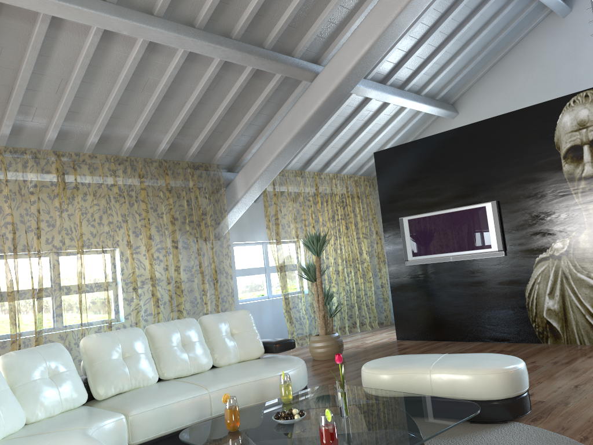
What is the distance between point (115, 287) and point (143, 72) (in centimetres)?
651

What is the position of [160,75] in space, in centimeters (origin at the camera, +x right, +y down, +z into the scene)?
(-138, -148, 519)

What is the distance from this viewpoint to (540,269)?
5624mm

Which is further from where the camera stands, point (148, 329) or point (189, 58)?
point (189, 58)

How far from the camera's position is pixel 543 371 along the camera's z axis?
14.4 ft

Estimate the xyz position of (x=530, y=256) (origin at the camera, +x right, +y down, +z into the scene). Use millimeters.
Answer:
(2592, 376, 5697)

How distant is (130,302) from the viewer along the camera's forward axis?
10045mm

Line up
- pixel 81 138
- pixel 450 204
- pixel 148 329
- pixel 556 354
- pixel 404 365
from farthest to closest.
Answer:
pixel 450 204 > pixel 81 138 > pixel 556 354 > pixel 148 329 > pixel 404 365

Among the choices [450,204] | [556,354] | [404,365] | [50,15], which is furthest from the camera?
[450,204]

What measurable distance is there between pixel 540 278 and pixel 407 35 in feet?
10.6

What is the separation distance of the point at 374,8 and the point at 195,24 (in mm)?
1813

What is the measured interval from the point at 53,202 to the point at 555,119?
28.9 feet

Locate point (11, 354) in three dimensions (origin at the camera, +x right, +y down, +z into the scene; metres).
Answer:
(-1.68, 0.78, 3.04)

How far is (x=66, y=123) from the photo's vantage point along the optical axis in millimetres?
5218

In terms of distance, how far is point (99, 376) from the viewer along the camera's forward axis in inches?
132

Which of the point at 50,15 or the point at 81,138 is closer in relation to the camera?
the point at 50,15

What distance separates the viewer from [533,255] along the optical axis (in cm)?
567

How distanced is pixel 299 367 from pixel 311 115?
304 cm

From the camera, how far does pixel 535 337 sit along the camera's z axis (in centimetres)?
567

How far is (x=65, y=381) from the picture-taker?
3155mm

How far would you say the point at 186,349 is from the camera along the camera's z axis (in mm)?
3850

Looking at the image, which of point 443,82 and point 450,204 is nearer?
point 450,204

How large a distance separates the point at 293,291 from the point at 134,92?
8917 mm
